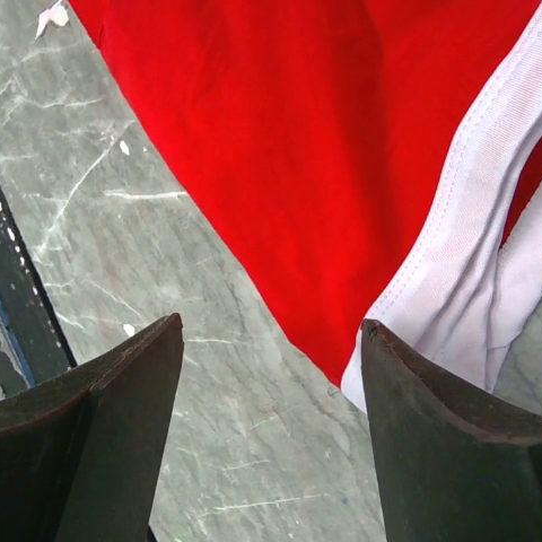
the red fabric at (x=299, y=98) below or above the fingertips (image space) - above
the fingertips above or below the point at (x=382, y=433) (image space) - above
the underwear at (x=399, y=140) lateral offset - right 4.3 cm
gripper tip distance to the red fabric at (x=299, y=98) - 8.5 cm
